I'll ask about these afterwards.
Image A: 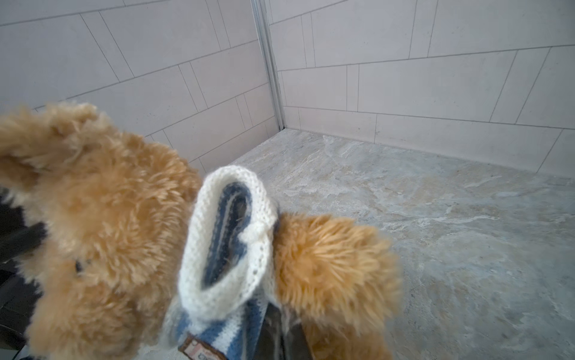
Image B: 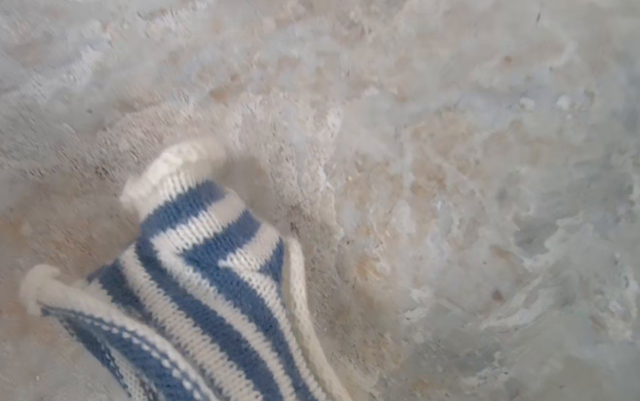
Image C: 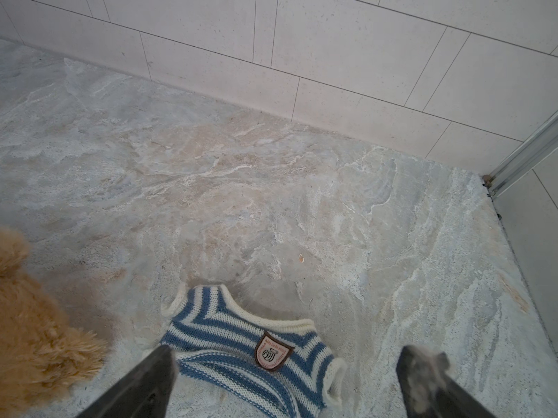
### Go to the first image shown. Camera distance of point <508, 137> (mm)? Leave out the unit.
416

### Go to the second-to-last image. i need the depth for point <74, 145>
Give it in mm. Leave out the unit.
189

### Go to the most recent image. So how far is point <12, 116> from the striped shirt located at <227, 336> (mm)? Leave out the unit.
495

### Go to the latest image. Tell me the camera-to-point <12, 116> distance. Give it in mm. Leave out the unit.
403

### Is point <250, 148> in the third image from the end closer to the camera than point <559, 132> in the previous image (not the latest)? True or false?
False

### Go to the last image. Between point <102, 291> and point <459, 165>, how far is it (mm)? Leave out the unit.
671

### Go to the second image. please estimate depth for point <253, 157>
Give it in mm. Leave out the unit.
197

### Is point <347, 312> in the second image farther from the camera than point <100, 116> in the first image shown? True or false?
True

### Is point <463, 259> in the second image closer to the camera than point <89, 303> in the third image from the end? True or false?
False

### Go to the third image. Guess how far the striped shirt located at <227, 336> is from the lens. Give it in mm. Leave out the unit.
237

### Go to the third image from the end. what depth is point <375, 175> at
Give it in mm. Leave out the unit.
490

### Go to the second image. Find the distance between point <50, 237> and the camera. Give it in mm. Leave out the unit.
174

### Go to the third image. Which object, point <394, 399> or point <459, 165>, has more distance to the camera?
point <459, 165>

